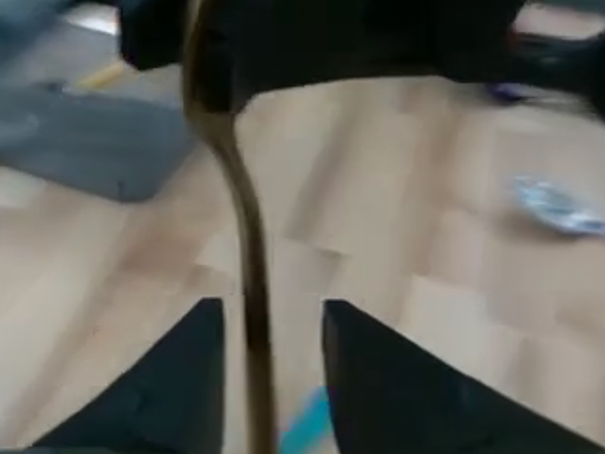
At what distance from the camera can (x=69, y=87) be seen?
51.5 cm

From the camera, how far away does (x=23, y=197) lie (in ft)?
1.356

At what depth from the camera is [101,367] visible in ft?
1.061

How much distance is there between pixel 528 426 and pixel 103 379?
0.290 meters

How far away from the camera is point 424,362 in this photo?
8.2 centimetres

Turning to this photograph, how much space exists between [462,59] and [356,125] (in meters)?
0.391

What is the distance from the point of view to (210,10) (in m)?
0.084

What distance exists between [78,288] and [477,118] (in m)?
0.365

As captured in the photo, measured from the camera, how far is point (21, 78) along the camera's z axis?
50.4 cm

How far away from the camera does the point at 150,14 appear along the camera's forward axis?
0.083 m

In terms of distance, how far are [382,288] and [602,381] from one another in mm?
126

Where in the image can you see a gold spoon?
(248, 231)

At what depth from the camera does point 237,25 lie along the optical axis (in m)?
0.085

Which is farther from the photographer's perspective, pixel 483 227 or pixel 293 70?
pixel 483 227

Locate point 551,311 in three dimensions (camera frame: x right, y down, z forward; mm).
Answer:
(148, 51, 393)

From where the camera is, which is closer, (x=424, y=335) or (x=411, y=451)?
(x=411, y=451)

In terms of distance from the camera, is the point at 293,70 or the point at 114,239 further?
the point at 114,239

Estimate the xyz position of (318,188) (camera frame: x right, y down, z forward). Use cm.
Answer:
(1.0, -2.9, 45.7)
